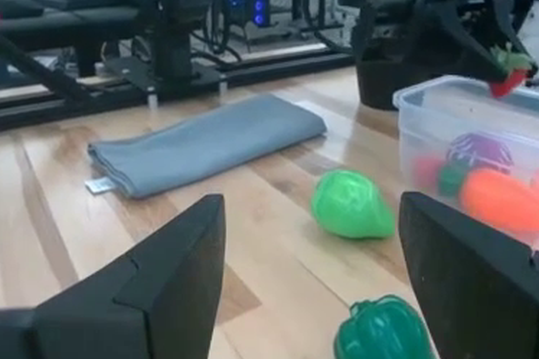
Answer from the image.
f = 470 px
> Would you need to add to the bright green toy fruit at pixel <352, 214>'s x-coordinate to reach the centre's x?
no
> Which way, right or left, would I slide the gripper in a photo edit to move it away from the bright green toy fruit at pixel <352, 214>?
left
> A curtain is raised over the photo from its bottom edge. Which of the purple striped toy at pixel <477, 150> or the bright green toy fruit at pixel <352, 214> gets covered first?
the bright green toy fruit
